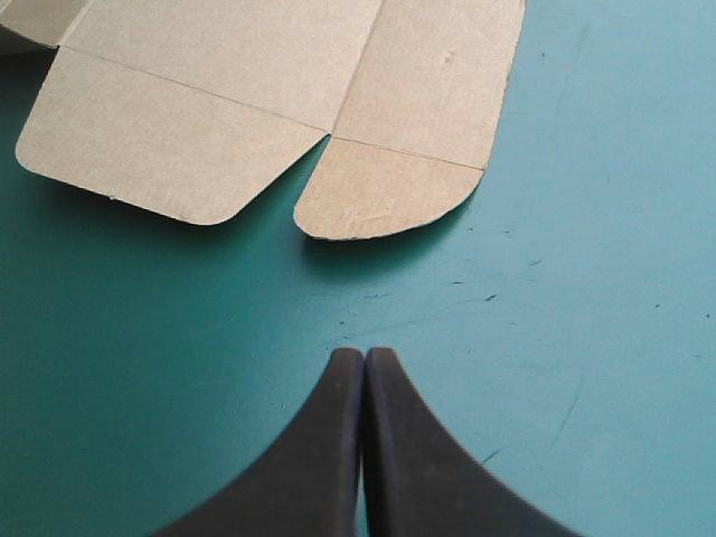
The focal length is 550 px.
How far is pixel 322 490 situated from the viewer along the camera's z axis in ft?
0.225

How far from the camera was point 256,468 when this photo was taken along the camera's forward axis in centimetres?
7.4

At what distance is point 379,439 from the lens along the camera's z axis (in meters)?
0.085

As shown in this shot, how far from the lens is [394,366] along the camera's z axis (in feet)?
0.350

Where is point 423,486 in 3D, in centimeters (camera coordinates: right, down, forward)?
(0.8, 3.1, 7.0)

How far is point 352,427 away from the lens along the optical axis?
3.50 inches

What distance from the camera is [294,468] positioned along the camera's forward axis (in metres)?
0.074

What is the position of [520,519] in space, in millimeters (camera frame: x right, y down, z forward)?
(18, 31, 63)

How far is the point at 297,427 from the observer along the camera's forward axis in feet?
0.281

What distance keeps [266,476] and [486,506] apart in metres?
0.028

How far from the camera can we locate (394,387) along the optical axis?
10.0 centimetres

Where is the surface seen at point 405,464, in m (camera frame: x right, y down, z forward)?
(0.007, 0.030, 0.076)

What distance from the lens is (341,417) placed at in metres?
0.089
